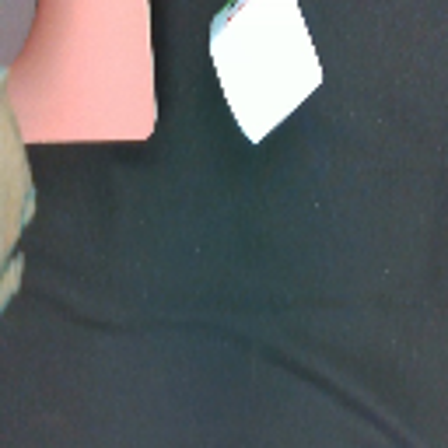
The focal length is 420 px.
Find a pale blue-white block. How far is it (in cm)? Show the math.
Position in the image: (267, 64)
Edges: (221, 79), (310, 46)
Apparent span = √((310 − 221)² + (79 − 46)²) = 95 px
True span ≈ 4.9 cm
Depth = focal length × true span ÷ apparent span = 420 × 4.9 ÷ 95 = 21.7 cm
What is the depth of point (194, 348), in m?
0.346
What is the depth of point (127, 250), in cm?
31.7
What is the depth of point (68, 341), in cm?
34.0
